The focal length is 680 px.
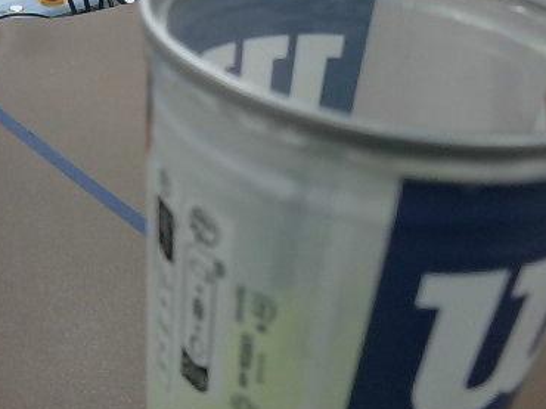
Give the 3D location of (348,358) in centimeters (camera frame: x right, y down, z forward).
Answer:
(1.1, 2.3, 10.5)

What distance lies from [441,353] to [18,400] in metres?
0.233

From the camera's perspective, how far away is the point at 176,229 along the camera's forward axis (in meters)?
0.102

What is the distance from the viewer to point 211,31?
11.6 centimetres

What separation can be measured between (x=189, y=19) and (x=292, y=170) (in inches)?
1.40

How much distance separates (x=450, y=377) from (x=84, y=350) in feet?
0.767

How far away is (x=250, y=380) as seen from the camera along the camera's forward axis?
0.109 m

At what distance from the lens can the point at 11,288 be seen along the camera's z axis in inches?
13.49

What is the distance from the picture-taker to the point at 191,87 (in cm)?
9.2

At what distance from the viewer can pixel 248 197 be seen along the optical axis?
91mm

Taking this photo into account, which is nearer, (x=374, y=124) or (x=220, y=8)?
(x=374, y=124)

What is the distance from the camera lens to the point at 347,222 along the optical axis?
0.084 m

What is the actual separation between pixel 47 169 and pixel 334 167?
1.240ft

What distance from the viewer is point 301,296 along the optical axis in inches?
3.86

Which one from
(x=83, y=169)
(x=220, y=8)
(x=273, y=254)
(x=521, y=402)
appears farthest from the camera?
(x=83, y=169)

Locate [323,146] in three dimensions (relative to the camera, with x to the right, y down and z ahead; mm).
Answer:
(6, -7, 77)

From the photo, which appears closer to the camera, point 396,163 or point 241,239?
point 396,163

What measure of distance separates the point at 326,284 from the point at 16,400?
0.782ft

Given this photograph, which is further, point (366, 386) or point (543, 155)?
point (366, 386)

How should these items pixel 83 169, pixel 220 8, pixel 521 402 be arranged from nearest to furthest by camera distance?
pixel 220 8
pixel 521 402
pixel 83 169

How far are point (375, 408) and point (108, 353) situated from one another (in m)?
0.226

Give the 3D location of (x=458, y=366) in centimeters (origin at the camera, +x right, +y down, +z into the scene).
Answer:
(3.0, 2.7, 11.5)

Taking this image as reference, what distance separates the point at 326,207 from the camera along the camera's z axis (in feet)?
0.278
